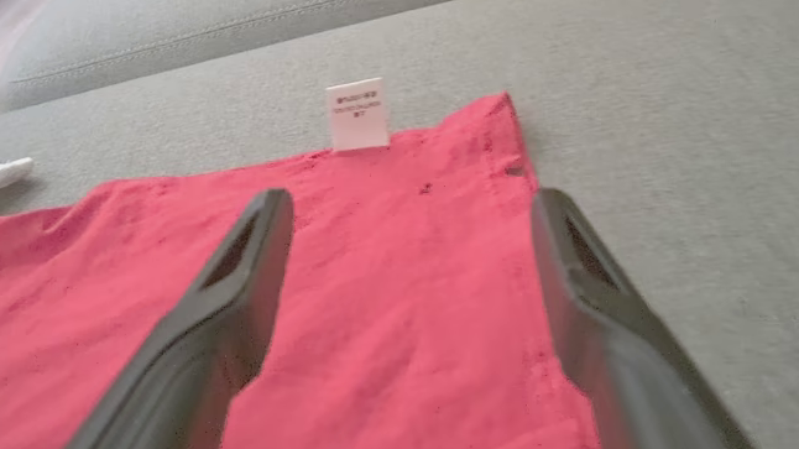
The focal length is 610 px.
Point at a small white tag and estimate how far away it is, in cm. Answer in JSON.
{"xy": [356, 99], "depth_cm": 27.2}
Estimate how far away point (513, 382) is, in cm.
18.9
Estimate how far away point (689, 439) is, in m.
0.06
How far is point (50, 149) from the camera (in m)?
0.38
